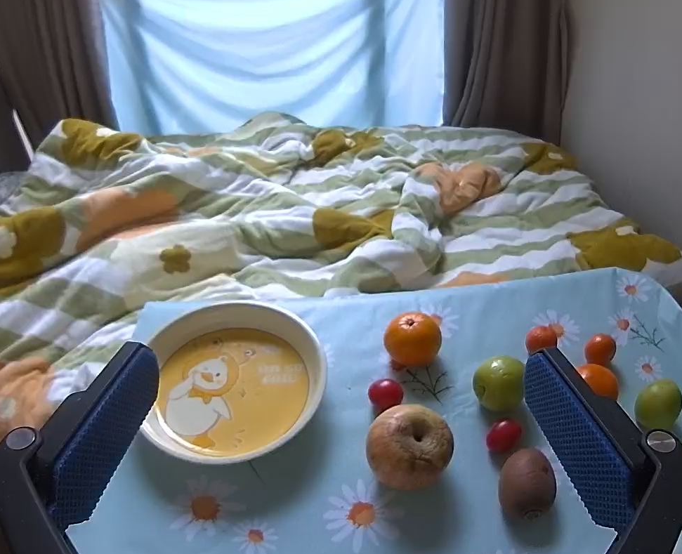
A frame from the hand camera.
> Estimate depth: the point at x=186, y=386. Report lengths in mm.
Close to 421 millimetres.
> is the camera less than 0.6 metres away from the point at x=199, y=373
yes
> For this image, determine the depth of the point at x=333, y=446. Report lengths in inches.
Estimated at 14.9 inches.
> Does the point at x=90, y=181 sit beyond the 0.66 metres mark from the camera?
yes
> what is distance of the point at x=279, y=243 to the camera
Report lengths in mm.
898 millimetres.
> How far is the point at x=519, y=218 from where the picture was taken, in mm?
Depth: 975 millimetres.
